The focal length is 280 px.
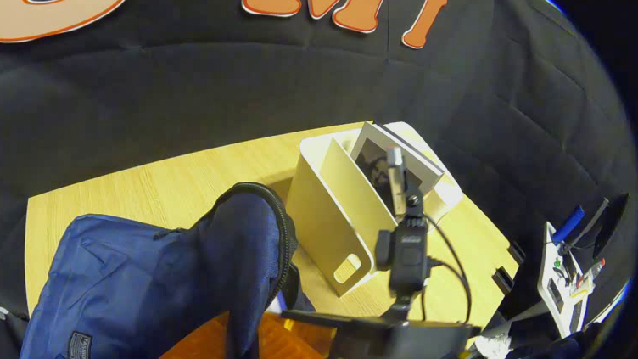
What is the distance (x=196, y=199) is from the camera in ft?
1.707

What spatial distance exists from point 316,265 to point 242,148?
389mm

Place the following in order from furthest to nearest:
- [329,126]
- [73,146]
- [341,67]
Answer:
[329,126], [341,67], [73,146]

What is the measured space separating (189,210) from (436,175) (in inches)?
18.03

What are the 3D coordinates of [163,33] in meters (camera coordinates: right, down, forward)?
(-0.215, -0.273, 0.319)

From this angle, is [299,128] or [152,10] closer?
[152,10]

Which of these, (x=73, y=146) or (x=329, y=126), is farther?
(x=329, y=126)

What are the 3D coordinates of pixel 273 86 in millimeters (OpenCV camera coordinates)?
(-87, -236, 567)

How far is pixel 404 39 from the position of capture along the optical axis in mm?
662

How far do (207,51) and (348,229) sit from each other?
40.4cm

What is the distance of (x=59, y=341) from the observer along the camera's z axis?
0.146 metres

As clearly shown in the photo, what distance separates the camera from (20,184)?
0.982ft

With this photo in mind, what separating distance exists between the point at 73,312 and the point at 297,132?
72.1 centimetres

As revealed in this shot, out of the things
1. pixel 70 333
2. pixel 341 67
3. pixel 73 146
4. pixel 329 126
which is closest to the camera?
pixel 70 333

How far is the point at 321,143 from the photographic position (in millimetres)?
476

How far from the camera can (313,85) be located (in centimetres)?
63.7

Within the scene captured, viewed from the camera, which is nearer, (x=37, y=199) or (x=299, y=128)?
(x=37, y=199)

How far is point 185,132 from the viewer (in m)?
0.525

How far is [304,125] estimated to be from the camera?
29.89 inches

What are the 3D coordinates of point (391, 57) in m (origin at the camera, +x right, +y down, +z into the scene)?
(0.236, -0.395, 0.700)

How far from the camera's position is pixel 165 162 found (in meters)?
0.568

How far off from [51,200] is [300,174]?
1.796 feet

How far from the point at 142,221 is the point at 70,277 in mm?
233
